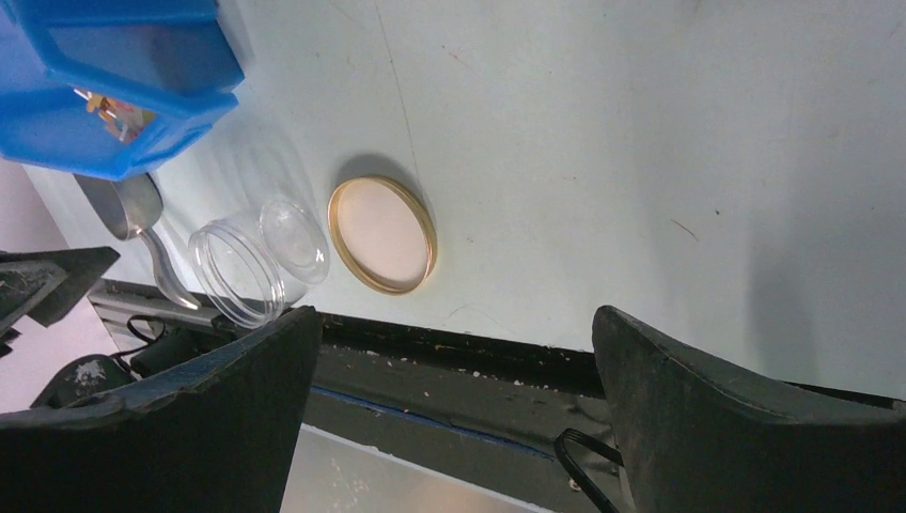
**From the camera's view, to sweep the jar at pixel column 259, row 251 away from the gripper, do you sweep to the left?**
yes

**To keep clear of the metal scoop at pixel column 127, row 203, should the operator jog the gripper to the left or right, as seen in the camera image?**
right

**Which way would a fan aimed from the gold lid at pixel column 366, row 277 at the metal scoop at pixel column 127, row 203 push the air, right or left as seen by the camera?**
left

